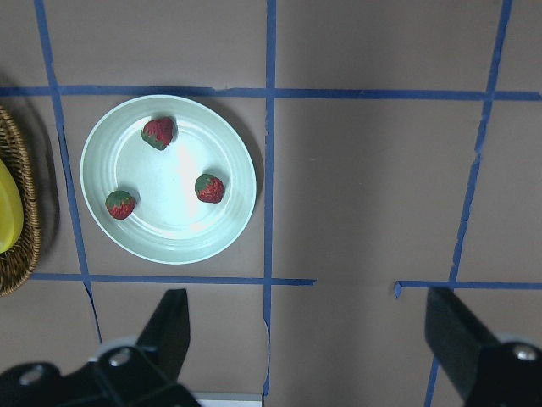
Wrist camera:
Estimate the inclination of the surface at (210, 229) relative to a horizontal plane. 20 deg.
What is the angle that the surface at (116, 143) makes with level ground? 20 deg.
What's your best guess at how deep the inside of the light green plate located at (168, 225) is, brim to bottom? 0.020 m.
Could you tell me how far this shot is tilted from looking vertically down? 20 deg.
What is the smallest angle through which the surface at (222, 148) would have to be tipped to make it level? 18 deg.
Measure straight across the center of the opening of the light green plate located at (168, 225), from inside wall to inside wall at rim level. 0.186 m.
